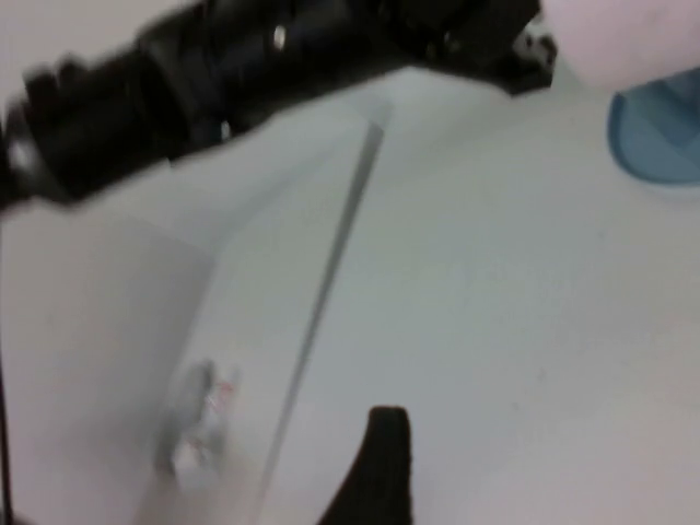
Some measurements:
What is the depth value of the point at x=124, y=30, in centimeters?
approximately 81.4 centimeters
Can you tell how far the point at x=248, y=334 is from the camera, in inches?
approximately 38.1 inches
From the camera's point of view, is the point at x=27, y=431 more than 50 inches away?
no
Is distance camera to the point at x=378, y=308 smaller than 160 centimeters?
yes
